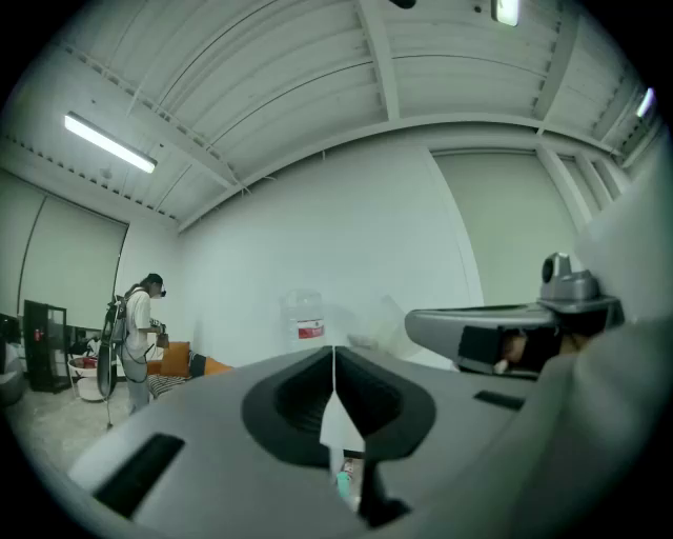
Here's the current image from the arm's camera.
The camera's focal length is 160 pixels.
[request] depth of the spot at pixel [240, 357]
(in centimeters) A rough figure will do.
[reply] 129
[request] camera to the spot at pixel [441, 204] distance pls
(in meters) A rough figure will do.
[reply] 1.00
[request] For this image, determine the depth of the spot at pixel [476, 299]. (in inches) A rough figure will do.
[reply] 32
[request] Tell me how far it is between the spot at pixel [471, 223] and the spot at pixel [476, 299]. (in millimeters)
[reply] 648
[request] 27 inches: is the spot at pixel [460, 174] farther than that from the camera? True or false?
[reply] True.
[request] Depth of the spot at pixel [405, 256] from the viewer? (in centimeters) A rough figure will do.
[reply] 102
